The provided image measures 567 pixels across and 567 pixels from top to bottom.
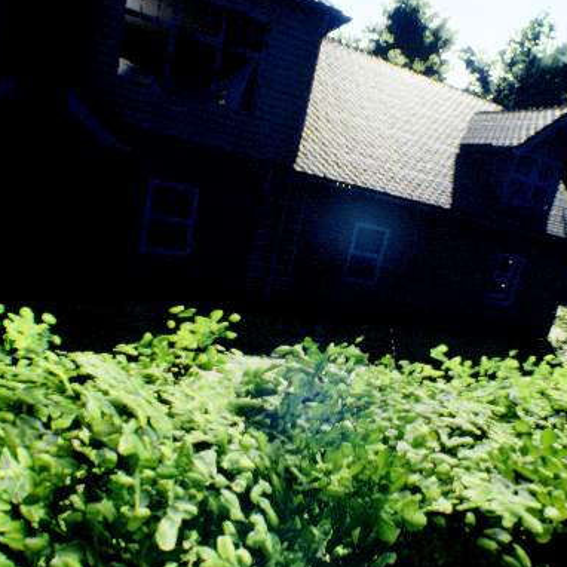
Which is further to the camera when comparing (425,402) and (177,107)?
(177,107)

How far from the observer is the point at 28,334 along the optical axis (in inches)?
115

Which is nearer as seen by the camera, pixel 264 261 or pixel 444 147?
pixel 264 261

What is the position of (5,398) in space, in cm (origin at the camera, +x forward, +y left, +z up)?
(226, 122, -52)

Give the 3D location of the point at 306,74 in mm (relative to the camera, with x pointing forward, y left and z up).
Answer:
(10969, -574, 4712)

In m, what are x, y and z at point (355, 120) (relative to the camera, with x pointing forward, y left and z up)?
(13.46, -2.09, 4.58)

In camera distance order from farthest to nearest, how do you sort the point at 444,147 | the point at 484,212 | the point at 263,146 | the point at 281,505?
the point at 444,147 → the point at 484,212 → the point at 263,146 → the point at 281,505

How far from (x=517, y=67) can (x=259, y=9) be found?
57644mm

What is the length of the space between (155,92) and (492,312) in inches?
439

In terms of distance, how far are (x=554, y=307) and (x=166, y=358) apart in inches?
605

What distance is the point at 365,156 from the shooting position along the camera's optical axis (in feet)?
41.3

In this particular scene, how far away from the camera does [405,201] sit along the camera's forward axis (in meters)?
12.3

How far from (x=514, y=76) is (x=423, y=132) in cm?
5353

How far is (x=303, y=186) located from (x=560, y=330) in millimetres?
11818

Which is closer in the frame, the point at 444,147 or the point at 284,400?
the point at 284,400

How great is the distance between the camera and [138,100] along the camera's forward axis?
10.3 m

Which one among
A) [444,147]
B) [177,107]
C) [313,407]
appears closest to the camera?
[313,407]

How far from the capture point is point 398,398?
3191 millimetres

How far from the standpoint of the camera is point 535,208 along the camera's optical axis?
13982 mm

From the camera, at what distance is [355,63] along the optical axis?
15.5m

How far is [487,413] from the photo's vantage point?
126 inches

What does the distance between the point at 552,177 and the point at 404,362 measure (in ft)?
44.2

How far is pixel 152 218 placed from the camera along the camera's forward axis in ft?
36.7
